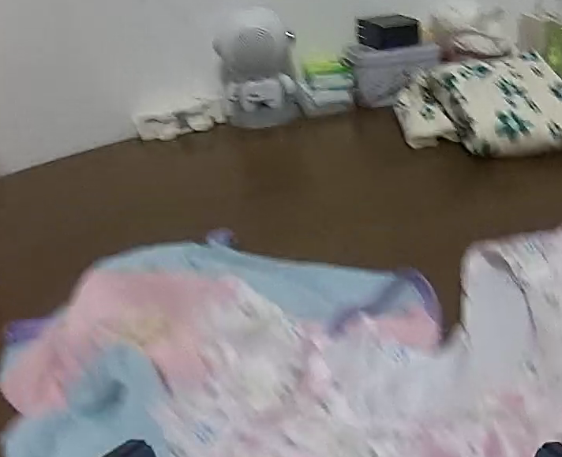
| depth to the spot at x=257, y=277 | 37.1 cm |
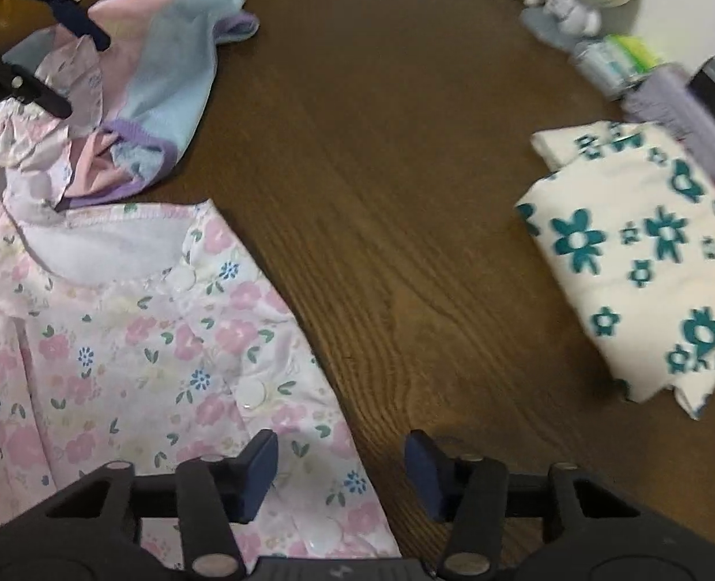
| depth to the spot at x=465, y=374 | 19.8 cm |
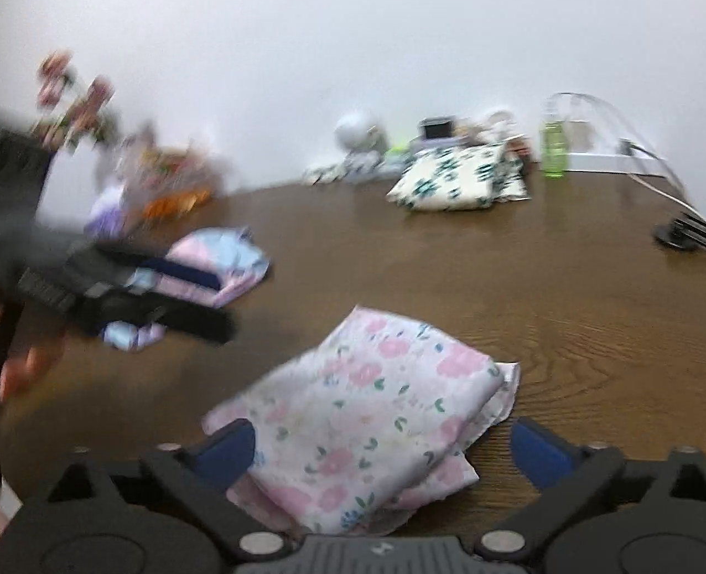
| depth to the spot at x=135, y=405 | 32.2 cm |
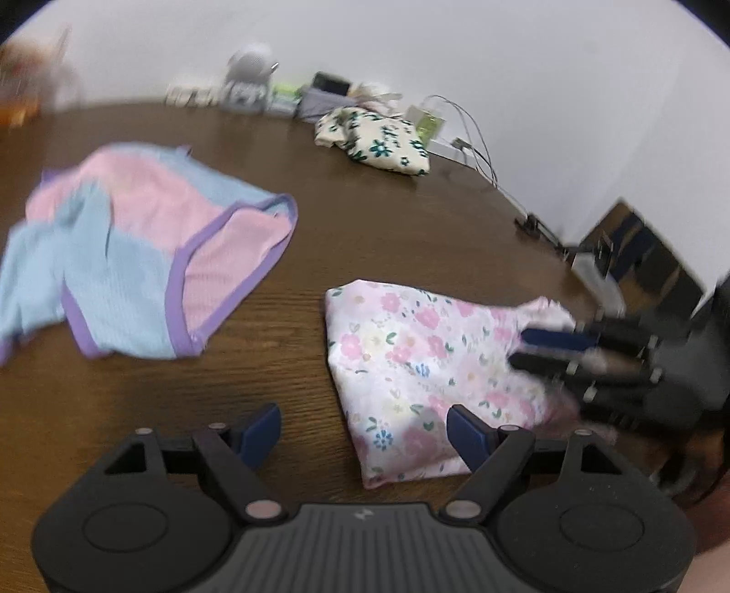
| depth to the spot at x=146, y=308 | 17.3 cm |
